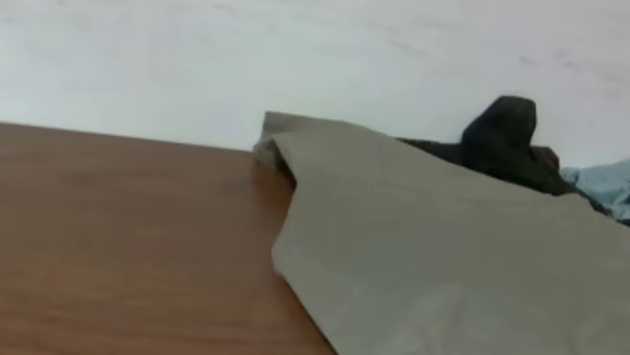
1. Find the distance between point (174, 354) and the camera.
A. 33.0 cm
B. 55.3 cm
A
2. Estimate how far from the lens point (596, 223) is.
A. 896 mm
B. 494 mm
B
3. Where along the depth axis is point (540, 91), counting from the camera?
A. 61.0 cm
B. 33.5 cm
A
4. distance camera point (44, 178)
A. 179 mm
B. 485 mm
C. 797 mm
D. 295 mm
B
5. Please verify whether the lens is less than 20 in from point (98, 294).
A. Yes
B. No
A
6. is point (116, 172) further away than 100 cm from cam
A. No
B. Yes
A
